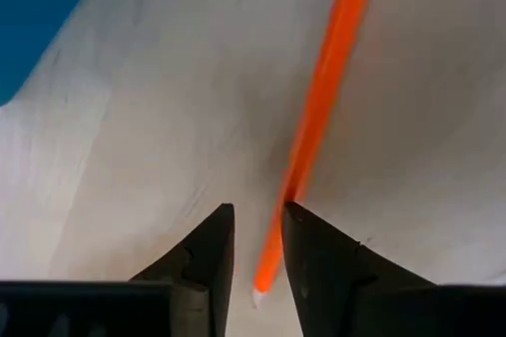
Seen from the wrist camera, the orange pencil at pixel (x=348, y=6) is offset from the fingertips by 1 inch to the right.
